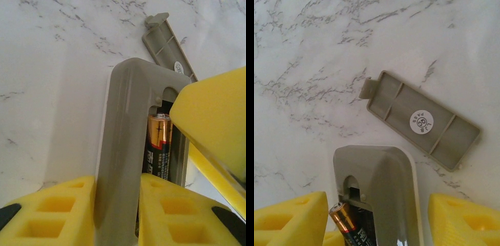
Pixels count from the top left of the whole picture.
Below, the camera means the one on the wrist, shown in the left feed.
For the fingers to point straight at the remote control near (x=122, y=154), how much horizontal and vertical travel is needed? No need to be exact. 0.00 metres to the right / 0.02 metres up
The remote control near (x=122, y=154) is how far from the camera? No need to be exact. 0.08 metres
